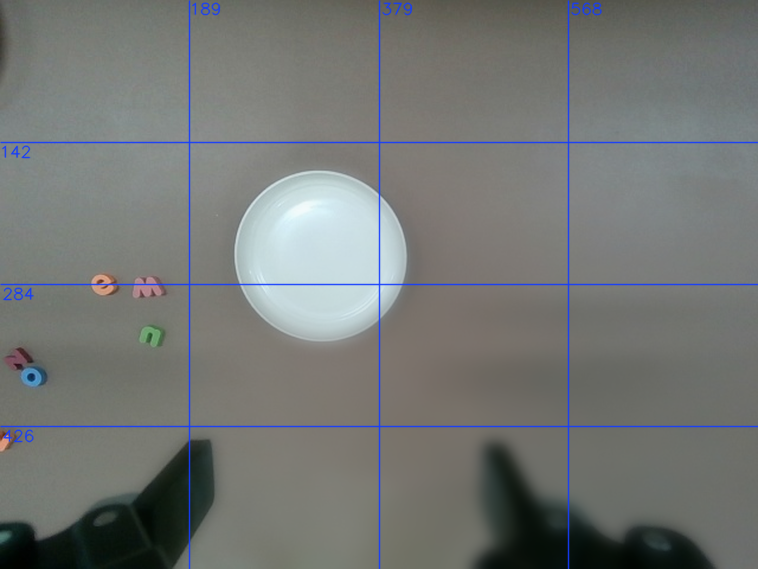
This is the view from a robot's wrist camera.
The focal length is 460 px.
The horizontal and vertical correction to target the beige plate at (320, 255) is 5.9 cm left and 5.1 cm up.
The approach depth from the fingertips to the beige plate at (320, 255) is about 39.5 cm.
